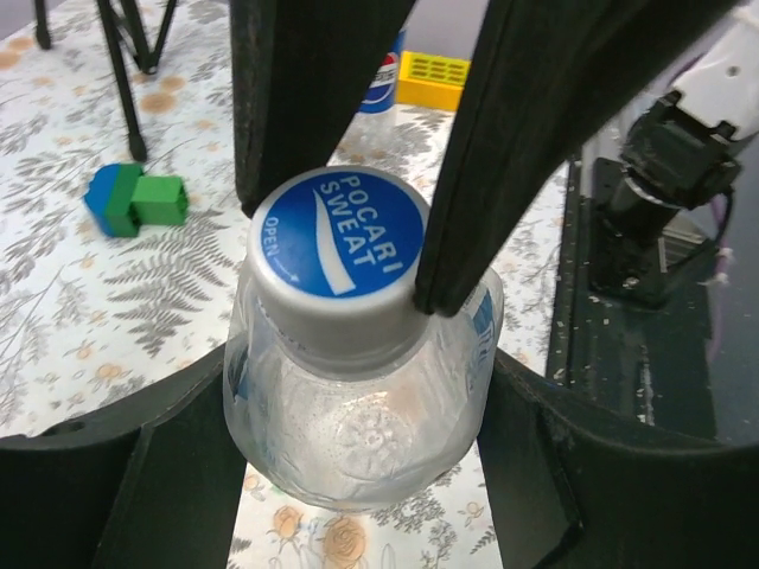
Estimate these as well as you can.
[request] From which side of the photo should a sideways-moving cover start so that the bottle at pixel 357,391 stays visible longer than the green block at pixel 159,200, right or left?
[reply] left
[request] If depth is the z coordinate along the optical axis, pointing away from the lens, is the depth of the bottle at pixel 357,391 higher than that of the green block at pixel 159,200?
[reply] no
[request] Which of the cap at pixel 336,237 or the green block at pixel 159,200 would a right-to-left scan of the image pass over first?
[reply] the cap
[request] In a depth map coloured red for near and blue for far, would the green block at pixel 159,200 be bluer than the bottle at pixel 357,391?
[reply] yes
